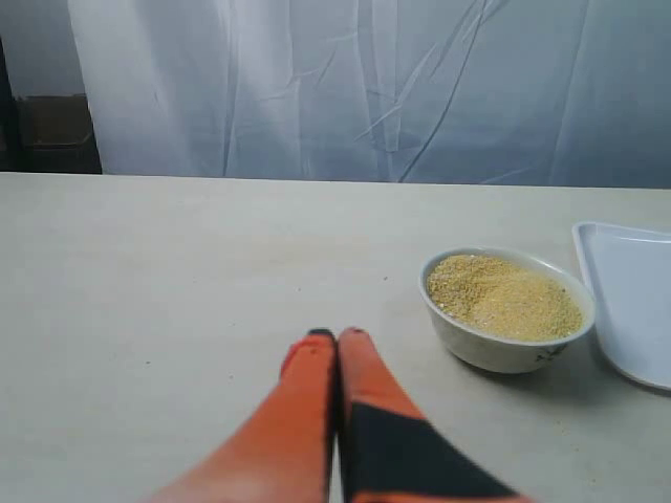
- Work out how far the bowl is from the camera's viewpoint. Report lengths in inches.
= 14.1
- At which pixel can you see the tray, and how far away, in inches?
= x=635, y=299, 19.1 in
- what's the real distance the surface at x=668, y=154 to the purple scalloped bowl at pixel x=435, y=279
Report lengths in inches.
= no purple scalloped bowl visible
